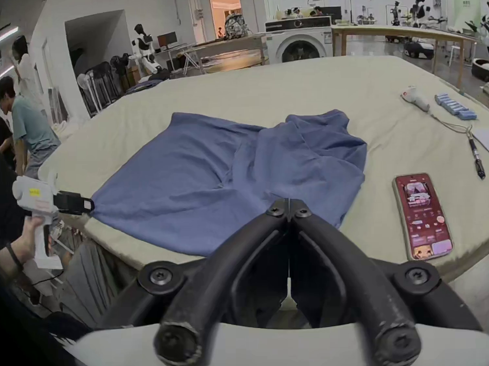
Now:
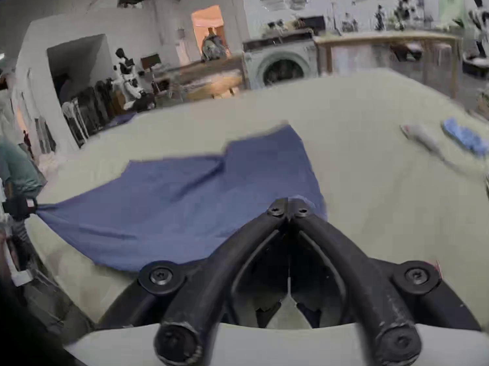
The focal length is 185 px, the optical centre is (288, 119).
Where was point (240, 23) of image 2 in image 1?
[258, 8]
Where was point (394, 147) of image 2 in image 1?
[394, 105]
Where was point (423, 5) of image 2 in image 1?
[439, 5]
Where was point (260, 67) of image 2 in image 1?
[280, 47]
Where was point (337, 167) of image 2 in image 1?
[348, 112]
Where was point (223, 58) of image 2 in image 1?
[245, 36]
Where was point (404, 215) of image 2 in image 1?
[399, 143]
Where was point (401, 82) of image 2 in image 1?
[406, 67]
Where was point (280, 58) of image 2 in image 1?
[299, 40]
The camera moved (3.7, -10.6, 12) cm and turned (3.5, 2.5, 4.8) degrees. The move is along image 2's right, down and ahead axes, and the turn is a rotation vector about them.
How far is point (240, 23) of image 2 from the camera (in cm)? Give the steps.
In image 1: (258, 8)
Lens distortion: too large to triangulate
Depth ≈ 563.0 cm
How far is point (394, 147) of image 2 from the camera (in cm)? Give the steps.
In image 1: (394, 105)
Lens distortion: too large to triangulate
Depth ≈ 39.9 cm
